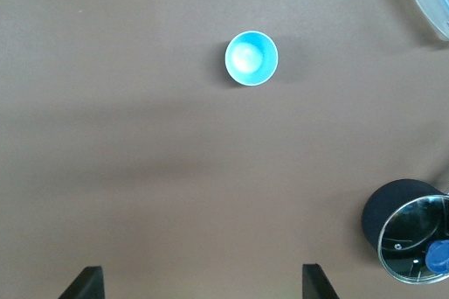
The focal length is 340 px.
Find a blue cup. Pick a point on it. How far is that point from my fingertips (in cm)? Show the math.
Where the fingertips would meet: pixel (204, 269), depth ≈ 16.4 cm
Blue cup: pixel (252, 55), depth ≈ 55.2 cm
Ahead = object depth − fingertip depth = 55.2 − 16.4 = 38.8 cm
Right of the fingertips ≈ 5.4 cm
Down from the fingertips ≈ -20.8 cm
Straight-line distance = √(ahead² + right² + down²) = √(38.8² + 5.4² + (-20.8)²) = 44.4 cm
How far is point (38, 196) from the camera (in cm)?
62.4
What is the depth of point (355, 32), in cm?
55.6
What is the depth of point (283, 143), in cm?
60.6
